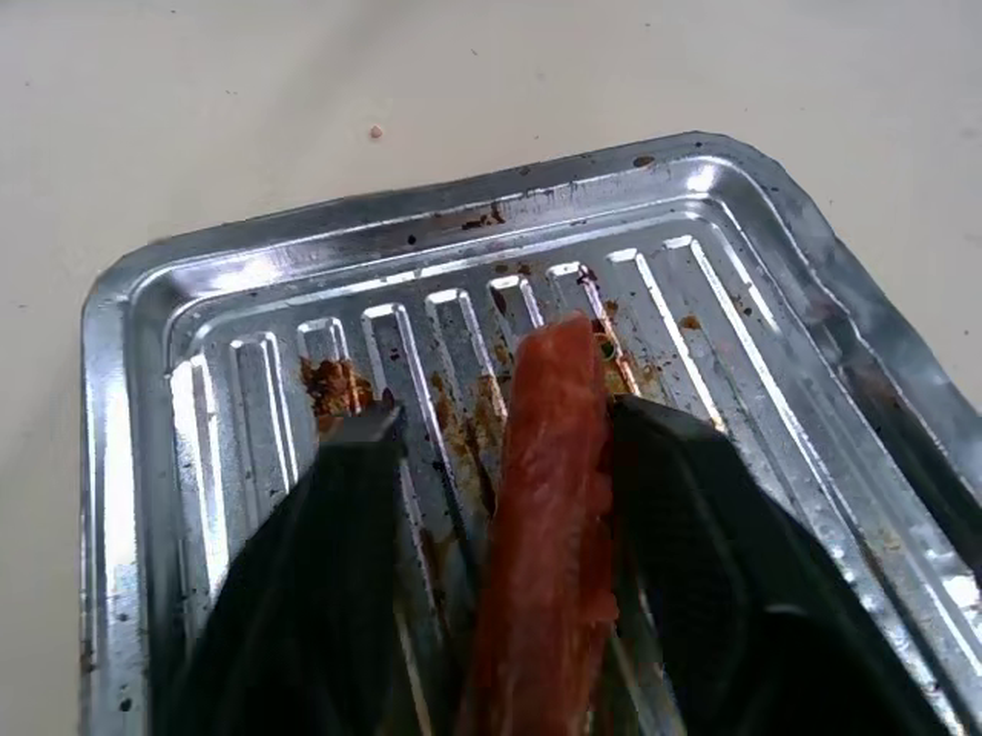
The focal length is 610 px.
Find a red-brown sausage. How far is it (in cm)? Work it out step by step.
Position in the image: (554, 459)
Edges: (494, 520), (611, 538)
Span in pixels = sqrt((611 - 494)^2 + (538 - 520)^2) = 118 px
Real span: about 1.8 cm
Distance from the camera = focal length * real span / span in pixels = 610 * 1.8 / 118 = 9.3 cm
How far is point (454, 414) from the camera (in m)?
0.117
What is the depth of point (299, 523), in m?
0.066
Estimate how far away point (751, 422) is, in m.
0.117
